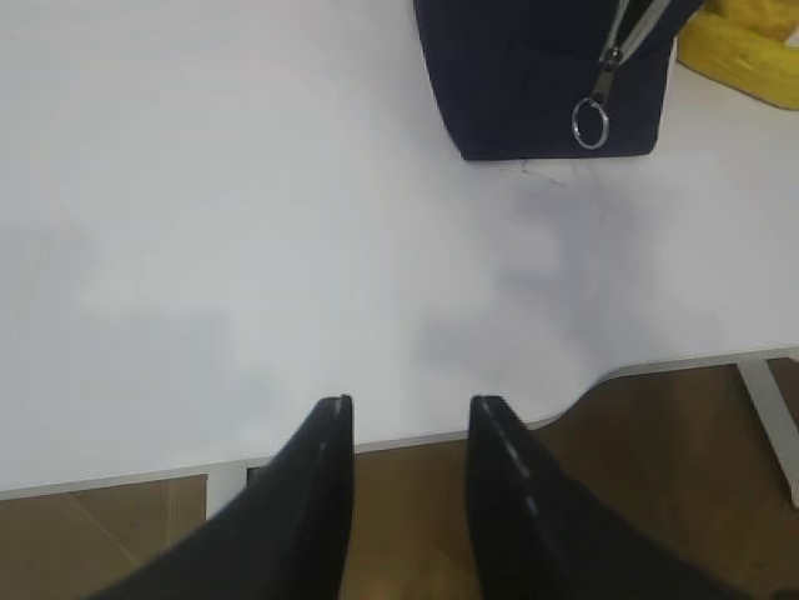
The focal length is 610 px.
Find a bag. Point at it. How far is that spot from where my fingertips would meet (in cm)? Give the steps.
Where the fingertips would meet: pixel (413, 461), depth ~ 12.0 cm
Bag: pixel (514, 65), depth ~ 35.8 cm
Ahead = object depth - fingertip depth = 35.8 - 12.0 = 23.8 cm
Right of the fingertips ~ 6.4 cm
Down from the fingertips ~ -15.9 cm
Distance = sqrt(ahead**2 + right**2 + down**2) = sqrt(23.8**2 + 6.4**2 + (-15.9)**2) = 29.3 cm
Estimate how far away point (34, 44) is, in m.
0.47
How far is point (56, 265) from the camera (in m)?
0.38
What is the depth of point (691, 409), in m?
1.14
